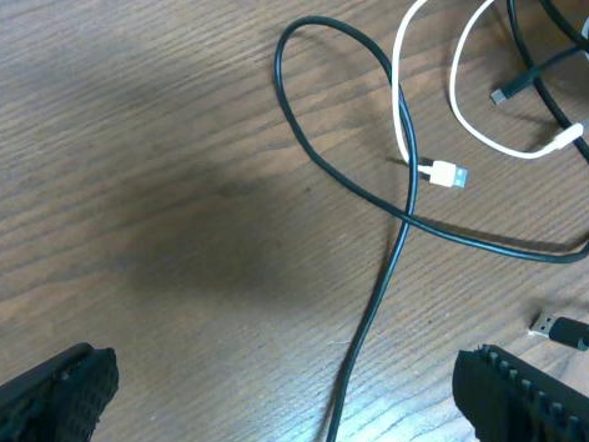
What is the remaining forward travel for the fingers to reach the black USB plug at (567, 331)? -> 9.8 cm.
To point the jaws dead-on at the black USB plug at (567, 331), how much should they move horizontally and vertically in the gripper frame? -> In the gripper's own frame, pointing the fingers straight at the black USB plug at (567, 331) calls for a shift of 15.0 cm right and 7.3 cm down.
